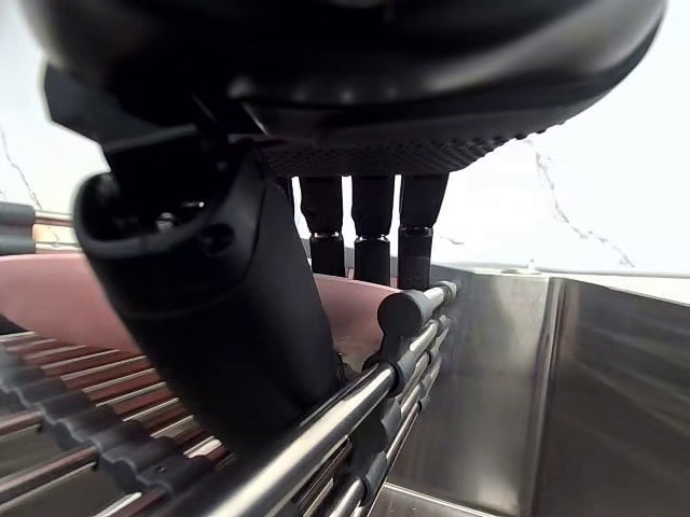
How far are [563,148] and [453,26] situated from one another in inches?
17.24

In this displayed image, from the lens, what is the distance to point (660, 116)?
35.1cm

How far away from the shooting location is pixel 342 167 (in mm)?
104

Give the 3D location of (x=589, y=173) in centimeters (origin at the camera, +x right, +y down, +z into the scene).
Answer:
(28.5, -11.4, 37.7)

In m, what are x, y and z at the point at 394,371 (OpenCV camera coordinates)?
(0.014, 0.028, 0.092)

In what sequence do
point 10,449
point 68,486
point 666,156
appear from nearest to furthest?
1. point 68,486
2. point 10,449
3. point 666,156

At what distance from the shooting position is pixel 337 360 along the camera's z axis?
0.083 m

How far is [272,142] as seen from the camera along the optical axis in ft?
0.258

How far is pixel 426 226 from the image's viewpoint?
140mm

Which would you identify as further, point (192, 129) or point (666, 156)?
point (666, 156)

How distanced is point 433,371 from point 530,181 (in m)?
0.323

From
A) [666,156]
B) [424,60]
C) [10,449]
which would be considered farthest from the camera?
[666,156]

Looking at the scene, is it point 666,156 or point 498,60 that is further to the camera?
point 666,156

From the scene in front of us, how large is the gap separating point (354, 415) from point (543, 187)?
1.391 feet

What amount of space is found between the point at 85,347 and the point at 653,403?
28.0cm

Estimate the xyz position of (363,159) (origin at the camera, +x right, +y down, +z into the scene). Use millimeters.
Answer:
(6, -34, 99)

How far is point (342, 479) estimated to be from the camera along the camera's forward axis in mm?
88

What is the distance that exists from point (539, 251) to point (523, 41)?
41.4 cm

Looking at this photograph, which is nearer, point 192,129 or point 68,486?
point 192,129

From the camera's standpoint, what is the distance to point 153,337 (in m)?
0.054

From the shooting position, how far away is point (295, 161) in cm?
9.6

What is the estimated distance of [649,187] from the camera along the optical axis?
35.7 centimetres

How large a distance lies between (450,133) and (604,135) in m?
0.435
